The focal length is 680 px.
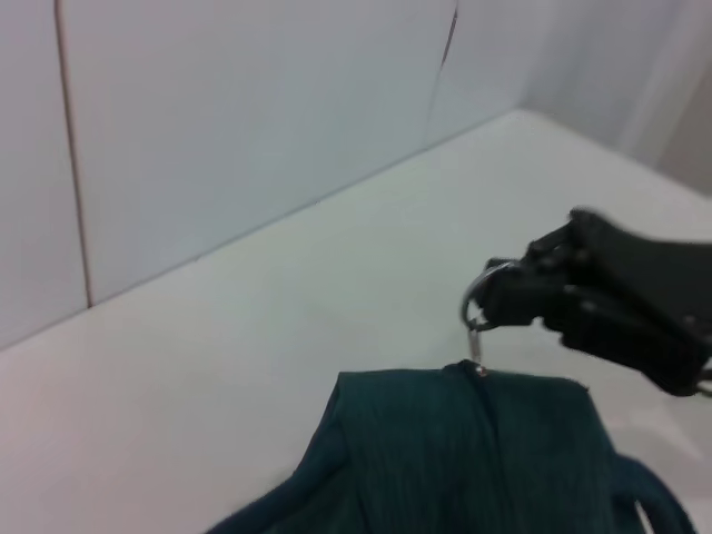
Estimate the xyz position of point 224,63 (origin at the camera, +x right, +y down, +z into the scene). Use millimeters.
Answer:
(-82, -136, 447)

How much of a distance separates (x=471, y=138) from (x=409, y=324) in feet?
1.07

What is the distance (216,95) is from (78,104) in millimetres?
100

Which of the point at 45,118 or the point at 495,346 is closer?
the point at 45,118

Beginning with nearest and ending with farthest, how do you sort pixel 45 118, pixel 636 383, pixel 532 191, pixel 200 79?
pixel 45 118, pixel 200 79, pixel 636 383, pixel 532 191

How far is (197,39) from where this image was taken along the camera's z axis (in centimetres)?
41.9

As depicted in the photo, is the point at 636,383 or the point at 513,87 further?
the point at 513,87

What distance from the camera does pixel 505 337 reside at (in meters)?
0.54

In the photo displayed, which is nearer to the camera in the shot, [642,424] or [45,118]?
[45,118]

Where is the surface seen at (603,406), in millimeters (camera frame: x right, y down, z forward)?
(186, 100, 500)

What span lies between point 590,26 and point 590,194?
275mm

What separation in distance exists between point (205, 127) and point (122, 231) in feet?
0.30

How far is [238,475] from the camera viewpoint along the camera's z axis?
0.41 metres

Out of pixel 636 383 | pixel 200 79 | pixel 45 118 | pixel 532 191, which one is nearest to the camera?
pixel 45 118

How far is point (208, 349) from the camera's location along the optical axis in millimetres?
476

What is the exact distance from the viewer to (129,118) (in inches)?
16.39

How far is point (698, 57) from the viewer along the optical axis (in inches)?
54.22

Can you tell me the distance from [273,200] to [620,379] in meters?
0.31

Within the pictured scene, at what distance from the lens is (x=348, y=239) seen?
599 millimetres

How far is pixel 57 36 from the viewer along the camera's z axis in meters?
0.35

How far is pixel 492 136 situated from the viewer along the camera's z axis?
0.79 metres

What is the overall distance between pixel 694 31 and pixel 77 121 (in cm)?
122.5

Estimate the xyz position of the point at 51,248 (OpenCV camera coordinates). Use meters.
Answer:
(-0.186, -0.014, 0.429)
